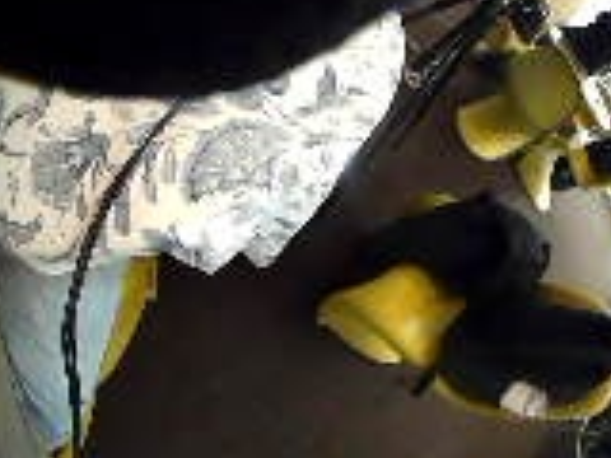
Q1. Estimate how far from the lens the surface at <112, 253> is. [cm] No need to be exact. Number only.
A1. 23

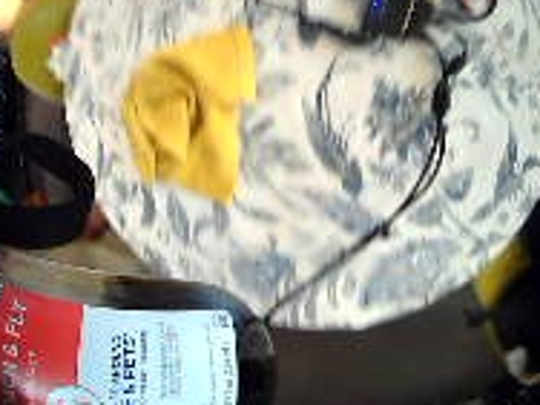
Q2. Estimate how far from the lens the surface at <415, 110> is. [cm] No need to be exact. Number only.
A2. 17

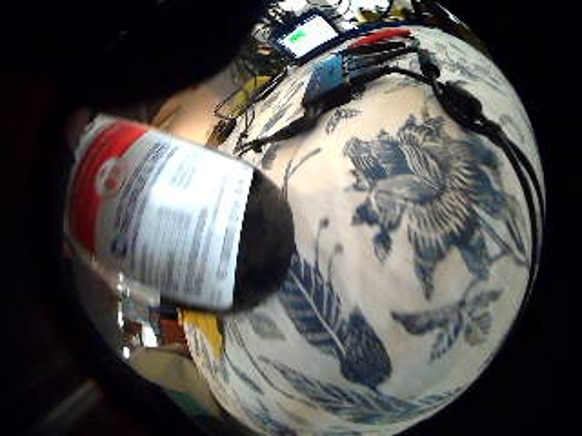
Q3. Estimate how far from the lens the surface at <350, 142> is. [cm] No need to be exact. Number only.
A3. 7

